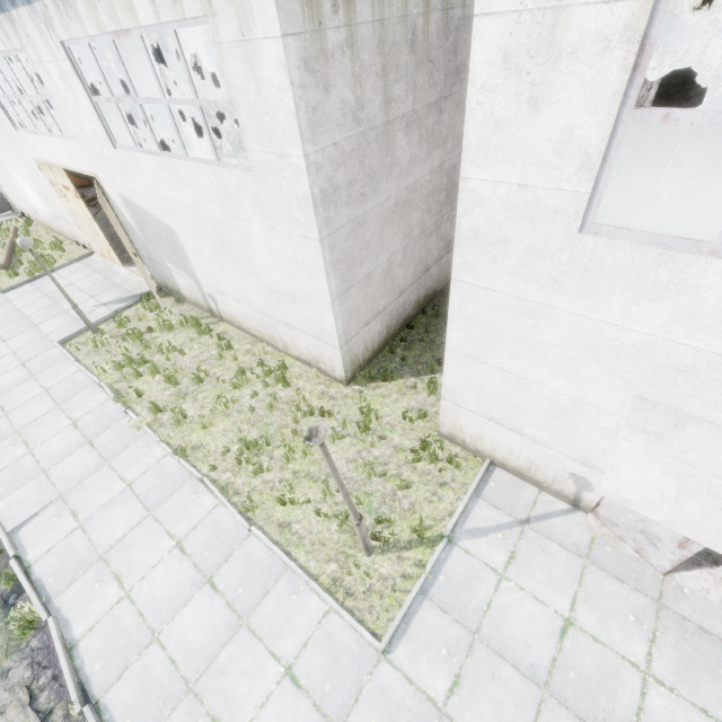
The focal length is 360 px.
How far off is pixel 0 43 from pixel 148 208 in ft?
18.5

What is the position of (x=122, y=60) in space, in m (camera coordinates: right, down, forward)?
(-4.65, -5.86, 7.04)

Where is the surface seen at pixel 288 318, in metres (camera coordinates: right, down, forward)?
(-1.81, -1.05, 8.97)

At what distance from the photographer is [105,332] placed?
38.4ft

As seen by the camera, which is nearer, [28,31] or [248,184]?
[248,184]

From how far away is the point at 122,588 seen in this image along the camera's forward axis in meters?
6.33

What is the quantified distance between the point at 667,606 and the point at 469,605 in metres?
2.90

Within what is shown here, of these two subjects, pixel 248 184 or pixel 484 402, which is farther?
pixel 248 184

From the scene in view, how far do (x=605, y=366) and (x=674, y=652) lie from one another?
424 centimetres

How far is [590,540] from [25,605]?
386 inches

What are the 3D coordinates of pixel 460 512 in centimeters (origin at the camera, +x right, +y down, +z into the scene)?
(181, 276, 656)

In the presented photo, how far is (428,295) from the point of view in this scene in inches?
435

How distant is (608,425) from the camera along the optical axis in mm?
5059

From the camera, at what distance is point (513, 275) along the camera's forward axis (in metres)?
4.59

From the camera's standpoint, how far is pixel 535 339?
16.2ft

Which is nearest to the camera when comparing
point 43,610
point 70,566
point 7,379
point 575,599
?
point 575,599

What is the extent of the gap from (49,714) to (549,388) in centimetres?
867

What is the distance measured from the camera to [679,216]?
998cm

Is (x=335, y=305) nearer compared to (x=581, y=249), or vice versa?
(x=581, y=249)

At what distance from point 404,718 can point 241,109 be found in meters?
9.18

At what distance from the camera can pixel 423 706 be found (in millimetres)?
4895

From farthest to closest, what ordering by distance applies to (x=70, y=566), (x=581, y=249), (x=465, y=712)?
(x=70, y=566)
(x=465, y=712)
(x=581, y=249)

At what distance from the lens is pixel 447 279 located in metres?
11.8
